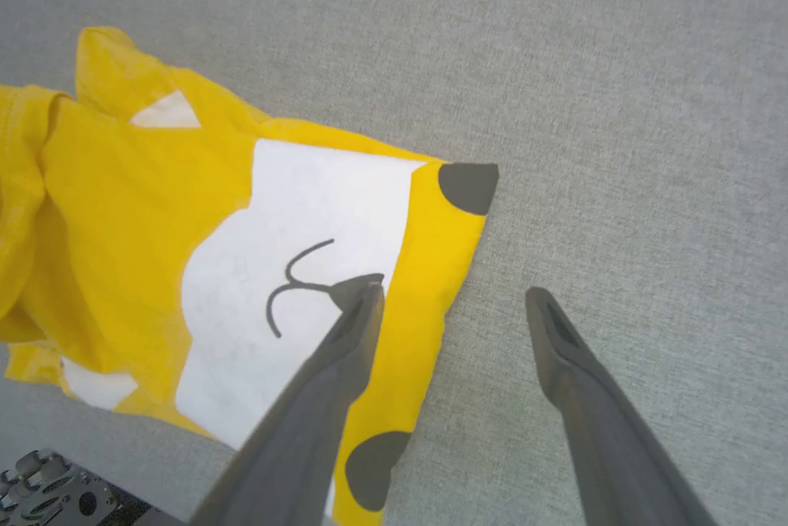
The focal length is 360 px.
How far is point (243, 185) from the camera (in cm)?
15.8
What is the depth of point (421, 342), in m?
0.141
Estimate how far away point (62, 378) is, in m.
0.167
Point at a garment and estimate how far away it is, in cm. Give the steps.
Pixel: (189, 221)
Endpoints: (140, 413), (250, 107)
Size in pixels = √((250 − 140)² + (413 − 107)²) = 325 px
Physical size ≈ 14.9 cm
Depth = focal length × physical size ÷ size in pixels = 360 × 14.9 ÷ 325 = 16.5 cm
